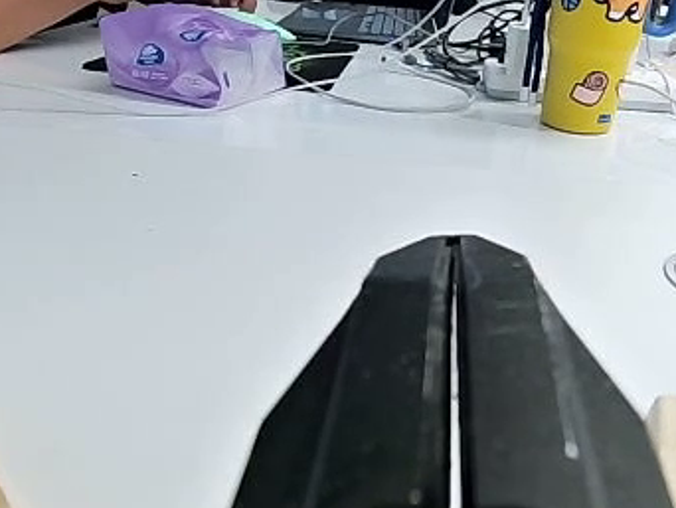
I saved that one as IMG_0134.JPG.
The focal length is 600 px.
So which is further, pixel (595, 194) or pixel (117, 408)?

Pixel (595, 194).

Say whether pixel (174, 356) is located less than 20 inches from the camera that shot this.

Yes.

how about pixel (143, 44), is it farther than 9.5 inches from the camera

Yes.

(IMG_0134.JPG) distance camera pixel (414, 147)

18.2 inches.

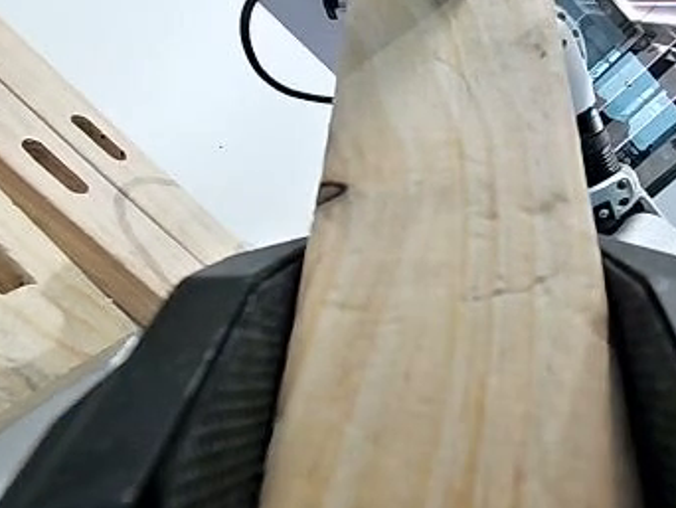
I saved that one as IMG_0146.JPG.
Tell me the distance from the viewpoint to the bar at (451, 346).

3.0 inches.

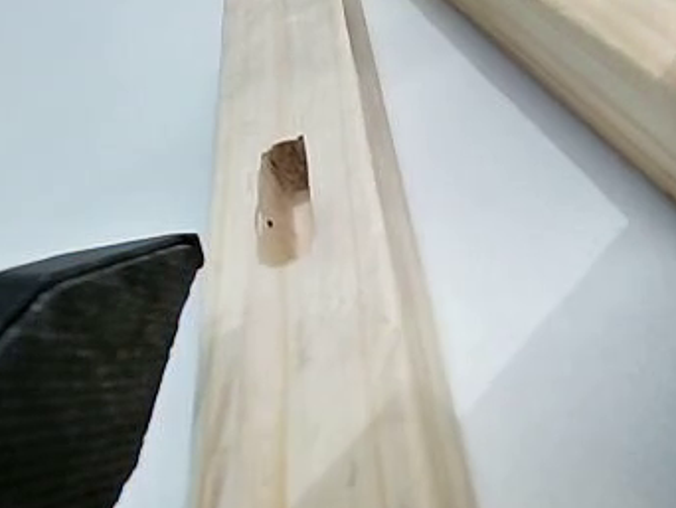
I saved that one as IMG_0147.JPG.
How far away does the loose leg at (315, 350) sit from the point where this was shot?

3.8 inches.

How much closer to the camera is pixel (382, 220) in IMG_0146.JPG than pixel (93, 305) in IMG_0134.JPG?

7.1 inches.

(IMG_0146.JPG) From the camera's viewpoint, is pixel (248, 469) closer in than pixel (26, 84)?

Yes.

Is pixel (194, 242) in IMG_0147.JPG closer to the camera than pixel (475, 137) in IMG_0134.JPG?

Yes.

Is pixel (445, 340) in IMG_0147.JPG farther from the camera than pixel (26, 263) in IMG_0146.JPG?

No.

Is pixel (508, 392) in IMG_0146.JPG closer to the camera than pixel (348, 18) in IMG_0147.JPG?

Yes.

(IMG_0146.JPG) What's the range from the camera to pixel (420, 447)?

2.7 inches.

